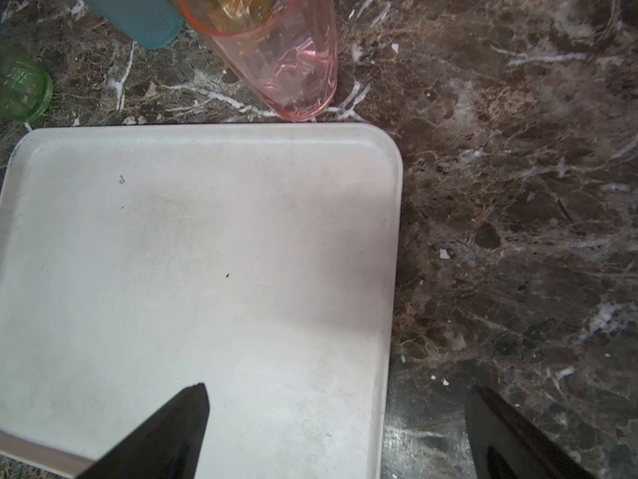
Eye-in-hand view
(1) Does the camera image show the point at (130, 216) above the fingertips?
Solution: Yes.
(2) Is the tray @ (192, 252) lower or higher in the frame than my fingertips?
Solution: The tray @ (192, 252) is higher in the frame.
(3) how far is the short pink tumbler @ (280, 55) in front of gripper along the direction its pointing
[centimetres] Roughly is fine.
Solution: Still 12 cm.
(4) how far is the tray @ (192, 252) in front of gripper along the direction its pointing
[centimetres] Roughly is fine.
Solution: Still 13 cm.
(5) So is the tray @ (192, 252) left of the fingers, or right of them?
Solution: My answer: left.
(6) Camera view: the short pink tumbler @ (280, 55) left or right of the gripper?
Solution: Left, I think.
